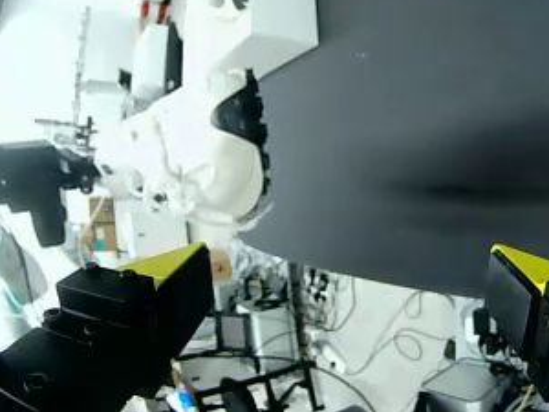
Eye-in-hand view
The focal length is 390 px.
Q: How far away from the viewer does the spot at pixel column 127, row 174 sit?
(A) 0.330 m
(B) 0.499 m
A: A
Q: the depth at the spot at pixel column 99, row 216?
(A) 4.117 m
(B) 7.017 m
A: A
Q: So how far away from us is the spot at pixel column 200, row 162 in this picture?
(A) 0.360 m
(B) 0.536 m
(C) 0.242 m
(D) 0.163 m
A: C
